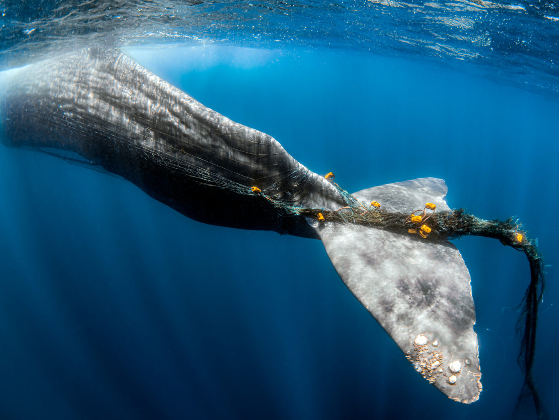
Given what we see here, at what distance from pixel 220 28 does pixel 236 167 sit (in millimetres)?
14093

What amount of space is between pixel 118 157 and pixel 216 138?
189cm

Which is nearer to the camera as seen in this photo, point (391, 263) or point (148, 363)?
point (391, 263)

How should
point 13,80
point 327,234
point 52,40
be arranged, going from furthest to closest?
1. point 52,40
2. point 13,80
3. point 327,234

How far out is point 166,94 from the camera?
3.84 m

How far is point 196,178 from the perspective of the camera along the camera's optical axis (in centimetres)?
381

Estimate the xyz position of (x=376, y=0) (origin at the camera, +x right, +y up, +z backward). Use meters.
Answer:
(3.60, 7.75, -10.19)

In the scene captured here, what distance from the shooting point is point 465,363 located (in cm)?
215

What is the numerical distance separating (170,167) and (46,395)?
17639 mm

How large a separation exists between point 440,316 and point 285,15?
13.8 metres

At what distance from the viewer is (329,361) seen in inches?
526

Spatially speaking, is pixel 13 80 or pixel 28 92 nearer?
pixel 28 92

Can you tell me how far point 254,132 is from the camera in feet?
11.6

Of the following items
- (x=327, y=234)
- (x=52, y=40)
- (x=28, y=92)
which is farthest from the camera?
(x=52, y=40)

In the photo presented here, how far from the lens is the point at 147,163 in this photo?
160 inches

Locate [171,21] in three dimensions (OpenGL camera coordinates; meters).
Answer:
(-4.44, 7.79, -11.44)

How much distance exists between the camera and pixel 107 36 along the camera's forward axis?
1118 centimetres

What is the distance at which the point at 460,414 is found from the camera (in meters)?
12.2

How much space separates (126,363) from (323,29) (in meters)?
20.2

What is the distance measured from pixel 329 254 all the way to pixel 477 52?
18.8 m

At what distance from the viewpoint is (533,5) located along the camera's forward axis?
28.3 feet

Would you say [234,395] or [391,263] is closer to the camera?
[391,263]

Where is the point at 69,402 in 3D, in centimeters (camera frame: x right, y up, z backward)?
(-1002, -914, -1324)
